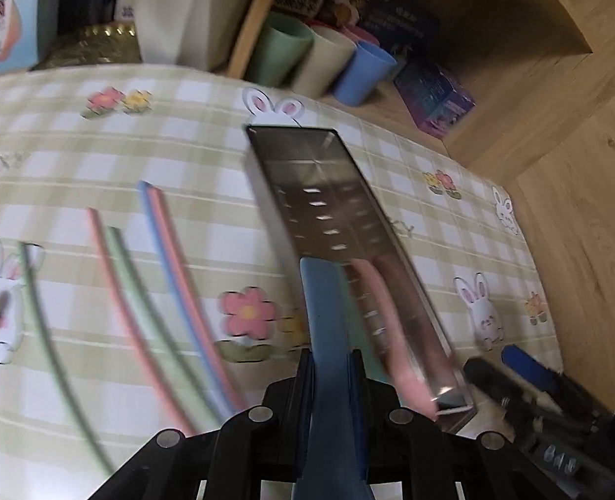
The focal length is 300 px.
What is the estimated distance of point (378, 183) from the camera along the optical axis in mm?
341

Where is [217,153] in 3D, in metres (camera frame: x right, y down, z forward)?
(-0.085, -0.092, 0.268)

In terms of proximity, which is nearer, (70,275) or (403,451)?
(403,451)

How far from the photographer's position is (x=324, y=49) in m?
0.348

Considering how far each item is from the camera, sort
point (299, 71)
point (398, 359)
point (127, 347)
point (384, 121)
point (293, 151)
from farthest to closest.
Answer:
point (384, 121) > point (299, 71) > point (293, 151) > point (398, 359) > point (127, 347)

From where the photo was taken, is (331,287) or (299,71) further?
(299,71)

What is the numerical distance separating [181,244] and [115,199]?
72 millimetres

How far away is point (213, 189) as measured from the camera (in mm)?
246

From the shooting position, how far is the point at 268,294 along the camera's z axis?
0.720 feet

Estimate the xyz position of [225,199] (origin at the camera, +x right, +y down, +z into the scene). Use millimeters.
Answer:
(-69, -43, 246)

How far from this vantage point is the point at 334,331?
11.9 centimetres

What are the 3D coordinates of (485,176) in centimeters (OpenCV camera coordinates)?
(33.8, -15.1, 50.1)

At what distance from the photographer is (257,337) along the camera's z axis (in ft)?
0.655

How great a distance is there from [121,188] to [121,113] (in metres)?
0.108

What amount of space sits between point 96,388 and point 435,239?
35.7cm

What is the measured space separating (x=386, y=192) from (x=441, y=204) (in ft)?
0.325

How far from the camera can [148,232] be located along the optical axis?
0.671ft

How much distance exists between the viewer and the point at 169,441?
62 mm

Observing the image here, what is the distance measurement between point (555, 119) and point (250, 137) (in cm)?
50.5

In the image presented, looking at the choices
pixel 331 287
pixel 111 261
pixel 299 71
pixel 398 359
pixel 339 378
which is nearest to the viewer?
pixel 339 378

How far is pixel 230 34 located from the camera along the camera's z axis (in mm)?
321

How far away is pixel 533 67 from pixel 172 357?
2.057ft
